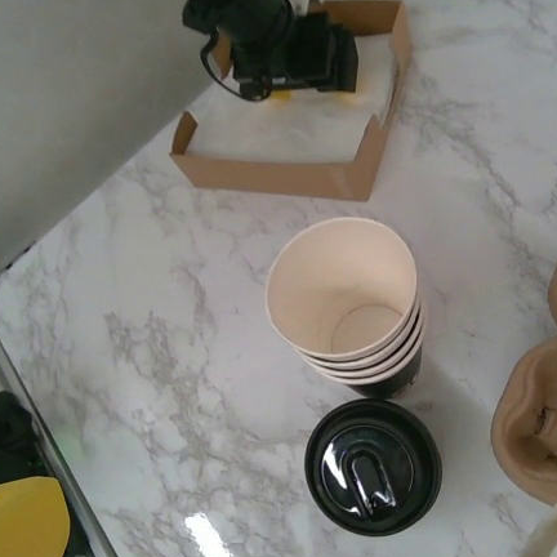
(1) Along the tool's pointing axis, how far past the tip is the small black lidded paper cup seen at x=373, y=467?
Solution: About 18.2 centimeters.
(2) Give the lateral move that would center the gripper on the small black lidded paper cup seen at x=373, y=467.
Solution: Right by 3.6 centimeters.
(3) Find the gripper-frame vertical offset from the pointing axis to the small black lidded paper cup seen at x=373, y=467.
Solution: Down by 15.3 centimeters.
